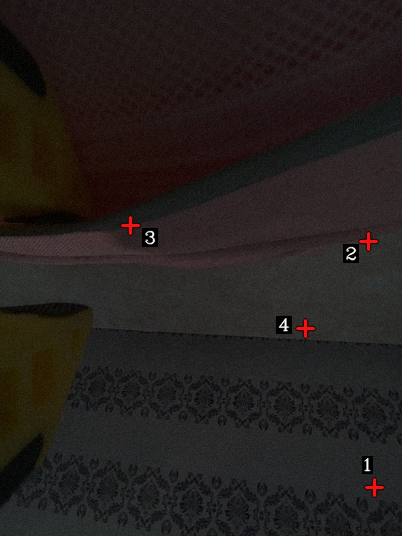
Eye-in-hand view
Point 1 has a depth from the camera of 40.4 centimeters.
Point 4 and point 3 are 39.3 centimeters apart.
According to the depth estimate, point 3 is 7.5 centimeters from the camera.
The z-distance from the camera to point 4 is 42.4 centimeters.
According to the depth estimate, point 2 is 27.8 centimeters from the camera.
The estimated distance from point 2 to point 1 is 33.1 centimeters.
